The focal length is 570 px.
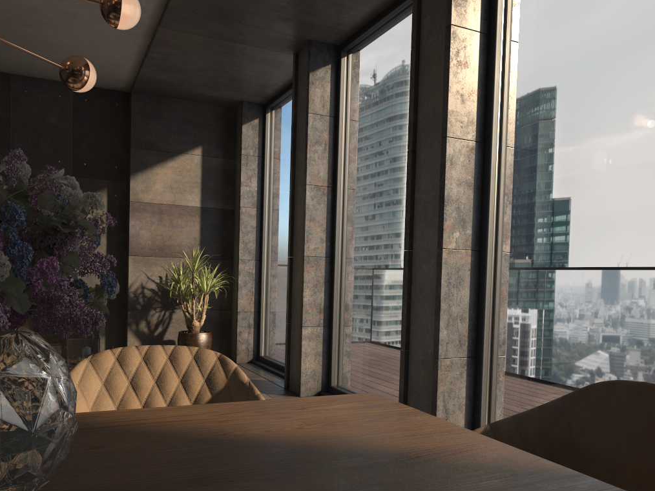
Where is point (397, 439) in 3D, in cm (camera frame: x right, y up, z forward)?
(11, -31, 90)

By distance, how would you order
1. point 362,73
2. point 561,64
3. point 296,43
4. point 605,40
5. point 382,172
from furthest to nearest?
1. point 296,43
2. point 362,73
3. point 382,172
4. point 561,64
5. point 605,40

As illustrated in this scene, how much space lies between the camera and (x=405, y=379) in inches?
133

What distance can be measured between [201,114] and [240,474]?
647 cm

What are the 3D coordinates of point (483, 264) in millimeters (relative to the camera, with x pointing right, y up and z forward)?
(868, -106, 3181)

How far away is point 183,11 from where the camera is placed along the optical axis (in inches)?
177

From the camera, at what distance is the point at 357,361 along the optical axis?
4504mm

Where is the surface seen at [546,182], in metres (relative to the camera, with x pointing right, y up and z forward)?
(1.09, 0.31, 2.87)

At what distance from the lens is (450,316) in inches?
123

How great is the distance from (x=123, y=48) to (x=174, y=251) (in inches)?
86.9

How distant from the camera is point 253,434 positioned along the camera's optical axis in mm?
902

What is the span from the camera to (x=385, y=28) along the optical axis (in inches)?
174

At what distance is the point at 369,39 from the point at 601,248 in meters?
2.78

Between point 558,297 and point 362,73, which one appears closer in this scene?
point 558,297

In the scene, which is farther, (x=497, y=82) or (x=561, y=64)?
(x=497, y=82)

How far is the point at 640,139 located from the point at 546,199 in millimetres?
529

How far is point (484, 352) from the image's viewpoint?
314 cm

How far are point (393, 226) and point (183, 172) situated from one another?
337cm

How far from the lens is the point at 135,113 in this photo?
21.2 feet

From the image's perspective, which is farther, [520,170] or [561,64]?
[520,170]

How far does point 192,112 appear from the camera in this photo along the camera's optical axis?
6739mm

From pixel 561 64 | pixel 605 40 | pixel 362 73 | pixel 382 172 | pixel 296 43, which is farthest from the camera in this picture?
pixel 296 43

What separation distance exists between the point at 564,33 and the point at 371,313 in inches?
90.1
